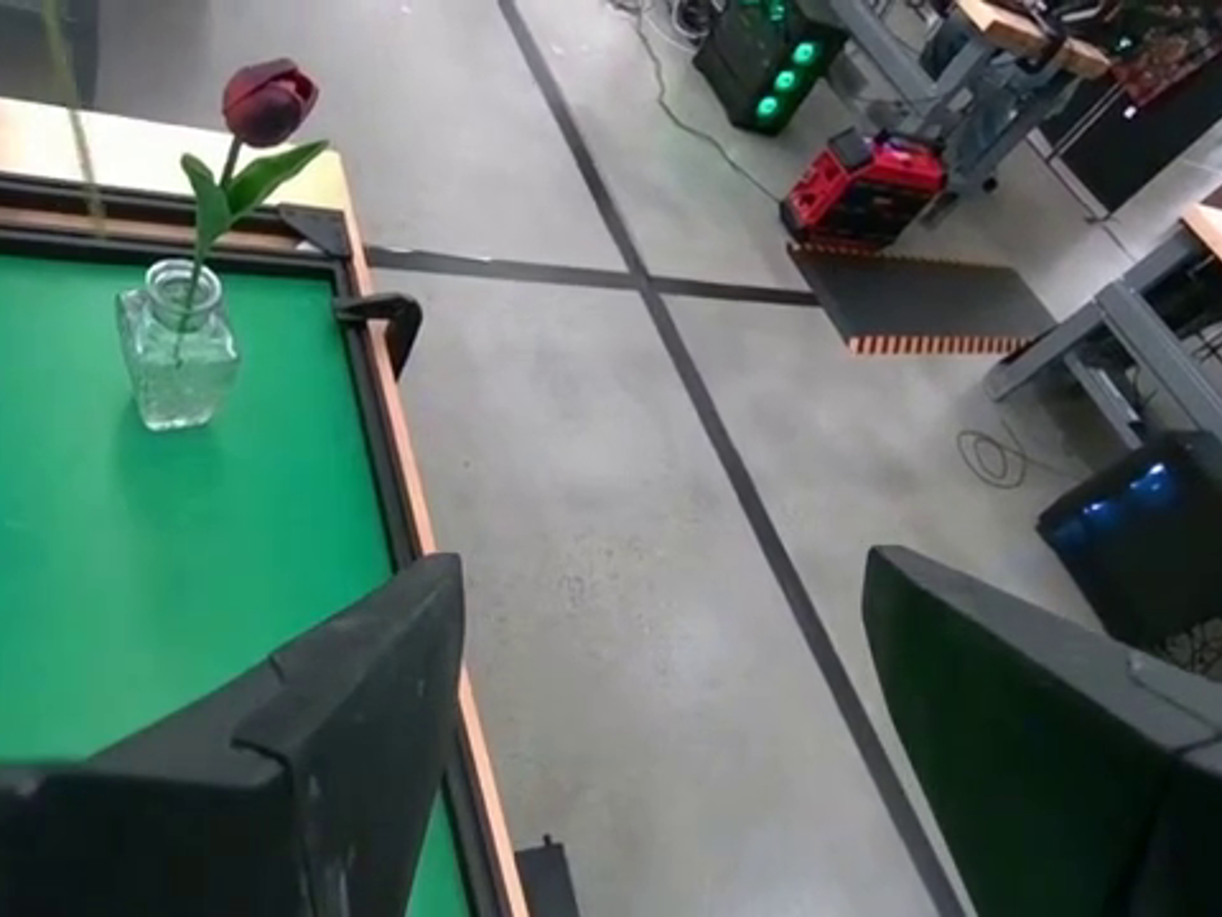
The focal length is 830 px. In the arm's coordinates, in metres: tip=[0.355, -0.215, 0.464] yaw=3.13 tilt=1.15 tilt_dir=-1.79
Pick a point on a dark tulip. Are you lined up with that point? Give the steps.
Dark tulip: at (273, 92)
Spot straight below the gripper: below the picture
Gap right in the picture ≈ -0.105 m
Gap up in the picture ≈ 0.331 m
Picture right, in the arm's axes = (cos(yaw), sin(yaw)) = (cos(3.13), sin(3.13)) = (-1.000, 0.012)
Picture up, in the arm's axes = (-sin(yaw), cos(yaw)) = (-0.012, -1.000)
Move = gap right * picture right + gap up * picture up = -0.105 * (-1.000, 0.012) + 0.331 * (-0.012, -1.000) = (0.101, -0.332) m
New position = tip + move = (0.355, -0.215) + (0.101, -0.332) = (0.456, -0.547) m
Distance to move = sqrt(0.101^2 + (-0.332)^2) = 0.347 m
Lined up (within 0.02 m)? 0.347 >= 0.02, so no
